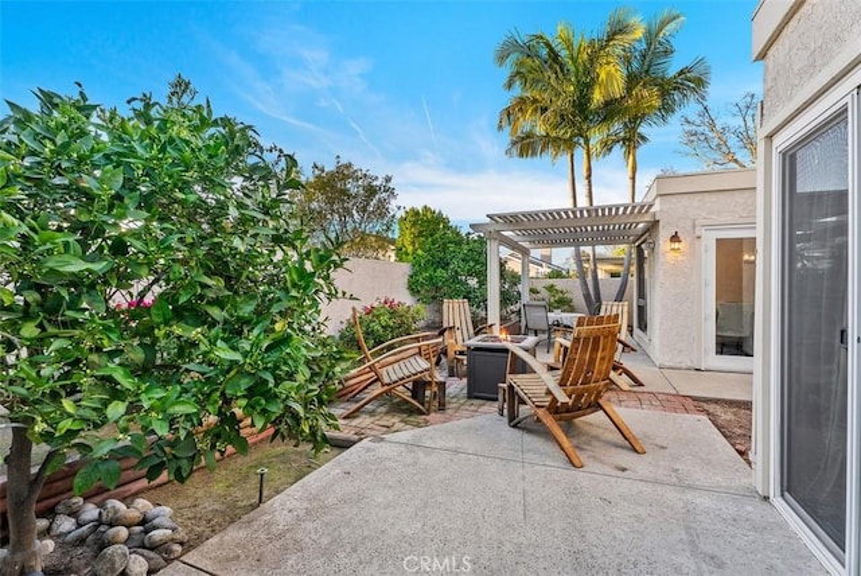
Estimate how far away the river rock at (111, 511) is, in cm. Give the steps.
Opposite edges: (100, 509), (126, 509)
Physical size: about 14.2 cm
Apparent size = 126 - 100 = 26 px
Focal length: about 400 px
Distance = focal length * physical size / apparent size = 400 * 14.2 / 26 = 218.5 cm
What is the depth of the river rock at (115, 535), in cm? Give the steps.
Opposite edges: (102, 537), (129, 533)
Physical size: about 14.4 cm
Apparent size = sqrt((129 - 102)^2 + (537 - 533)^2) = 27 px
Distance = focal length * physical size / apparent size = 400 * 14.4 / 27 = 213.3 cm
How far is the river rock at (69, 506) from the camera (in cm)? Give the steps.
Opposite edges: (54, 510), (84, 502)
Physical size: about 17.6 cm
Apparent size = sqrt((84 - 54)^2 + (510 - 502)^2) = 31 px
Distance = focal length * physical size / apparent size = 400 * 17.6 / 31 = 227.1 cm
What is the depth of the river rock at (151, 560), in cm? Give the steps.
Opposite edges: (135, 548), (154, 573)
Physical size: about 15.4 cm
Apparent size = sqrt((154 - 135)^2 + (573 - 548)^2) = 31 px
Distance = focal length * physical size / apparent size = 400 * 15.4 / 31 = 198.7 cm
